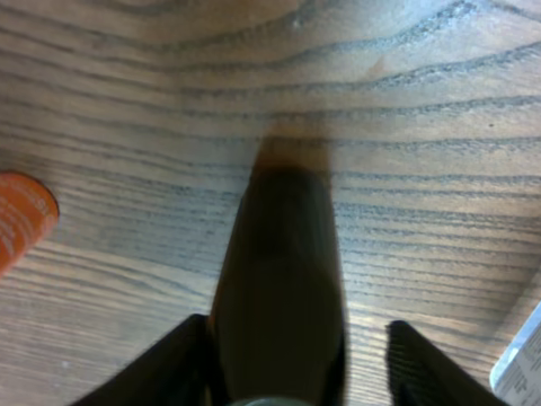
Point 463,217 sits 13.3 cm from the camera.
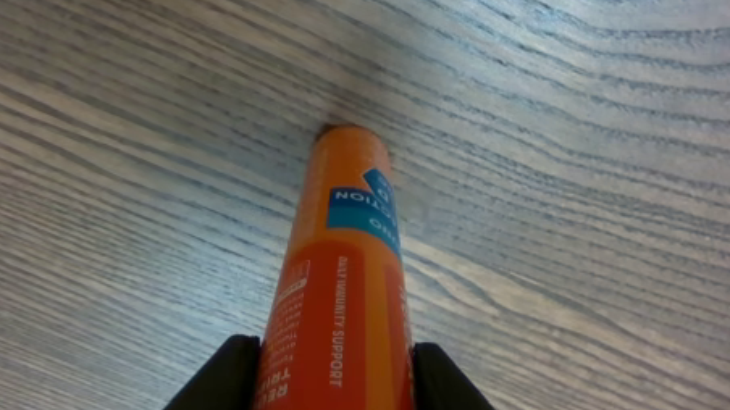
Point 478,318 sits 20.6 cm from the camera.
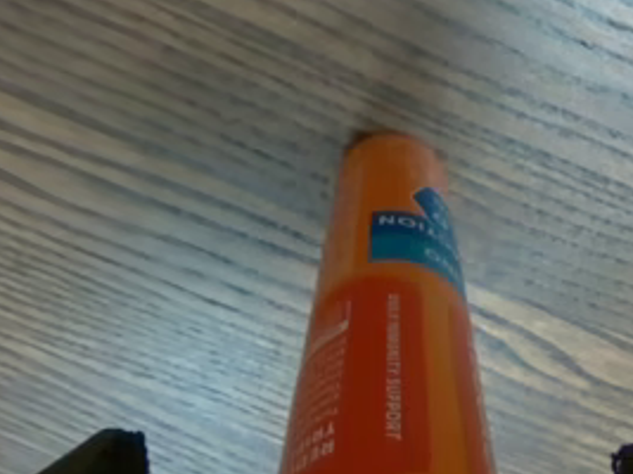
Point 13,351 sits 22.3 cm from the camera.
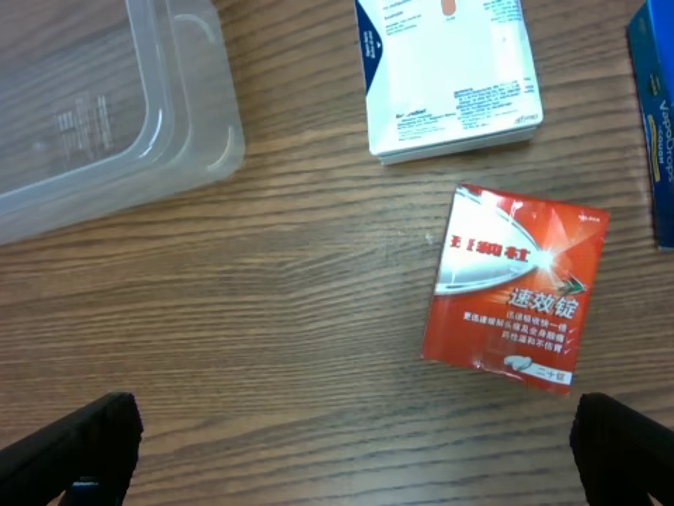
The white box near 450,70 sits 20.9 cm from the camera.
